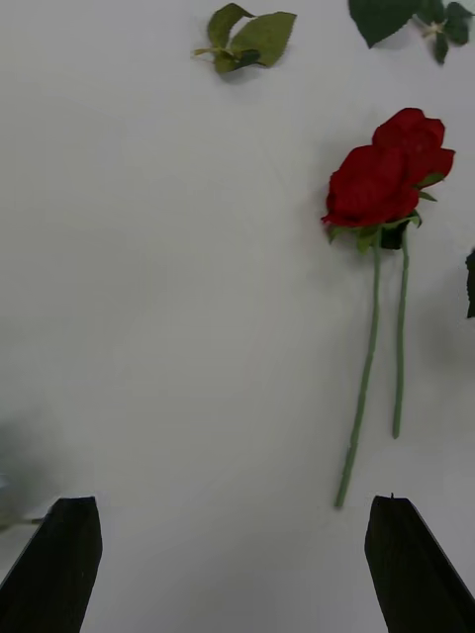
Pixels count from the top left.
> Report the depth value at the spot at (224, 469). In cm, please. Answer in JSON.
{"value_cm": 28.2}
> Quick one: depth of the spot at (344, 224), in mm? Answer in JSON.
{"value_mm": 332}
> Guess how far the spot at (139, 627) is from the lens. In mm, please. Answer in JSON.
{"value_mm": 239}
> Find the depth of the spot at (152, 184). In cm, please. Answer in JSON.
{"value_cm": 30.9}
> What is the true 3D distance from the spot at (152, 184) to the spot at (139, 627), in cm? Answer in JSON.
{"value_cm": 30.8}
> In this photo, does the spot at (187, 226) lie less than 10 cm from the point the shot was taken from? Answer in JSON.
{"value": false}
